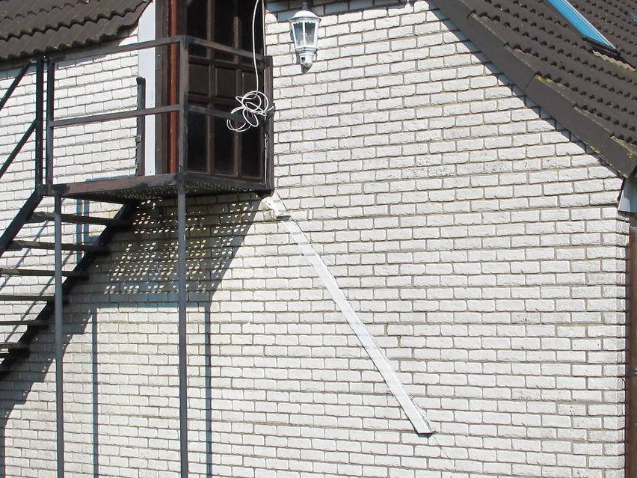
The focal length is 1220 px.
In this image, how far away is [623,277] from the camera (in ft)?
26.2

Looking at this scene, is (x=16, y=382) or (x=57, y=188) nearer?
(x=57, y=188)

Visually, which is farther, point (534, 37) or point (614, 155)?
point (534, 37)

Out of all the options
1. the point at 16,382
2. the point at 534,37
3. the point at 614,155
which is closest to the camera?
the point at 614,155

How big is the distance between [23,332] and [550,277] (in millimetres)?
5360

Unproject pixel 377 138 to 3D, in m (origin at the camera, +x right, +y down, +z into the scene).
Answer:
(0.45, -0.77, 9.18)

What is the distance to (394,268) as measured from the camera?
29.6 feet

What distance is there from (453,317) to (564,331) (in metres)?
0.87

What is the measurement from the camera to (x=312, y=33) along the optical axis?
31.3 feet

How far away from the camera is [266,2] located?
32.8ft

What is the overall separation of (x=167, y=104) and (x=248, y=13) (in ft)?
4.08

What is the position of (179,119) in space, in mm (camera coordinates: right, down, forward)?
(-1053, -907, 9215)

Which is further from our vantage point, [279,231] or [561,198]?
[279,231]

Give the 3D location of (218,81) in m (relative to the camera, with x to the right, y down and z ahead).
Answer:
(-0.88, -1.40, 10.74)

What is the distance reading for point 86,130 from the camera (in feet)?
38.0

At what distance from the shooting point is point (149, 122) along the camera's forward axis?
1063cm

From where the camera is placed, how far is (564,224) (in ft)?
26.9

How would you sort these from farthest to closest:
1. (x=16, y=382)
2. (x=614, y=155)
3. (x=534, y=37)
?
(x=16, y=382) > (x=534, y=37) > (x=614, y=155)

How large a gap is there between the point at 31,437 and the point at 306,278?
11.2 feet

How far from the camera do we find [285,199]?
968 centimetres

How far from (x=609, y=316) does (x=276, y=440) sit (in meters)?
2.92

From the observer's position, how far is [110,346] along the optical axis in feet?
35.3

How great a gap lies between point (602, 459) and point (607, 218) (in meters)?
1.58
